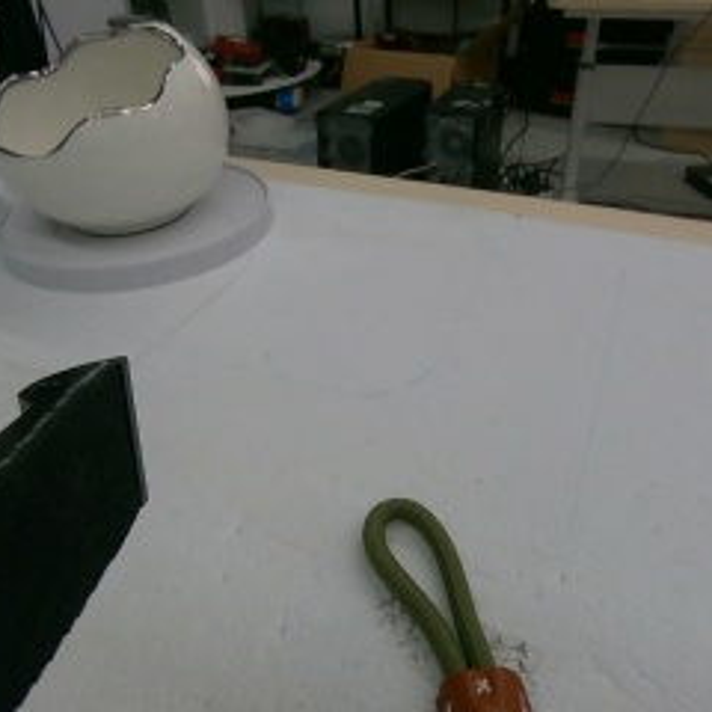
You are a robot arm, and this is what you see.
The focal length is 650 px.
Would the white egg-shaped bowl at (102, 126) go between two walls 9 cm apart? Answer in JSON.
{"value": false}

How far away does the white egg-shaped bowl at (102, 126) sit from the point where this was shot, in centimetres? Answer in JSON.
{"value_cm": 31.7}

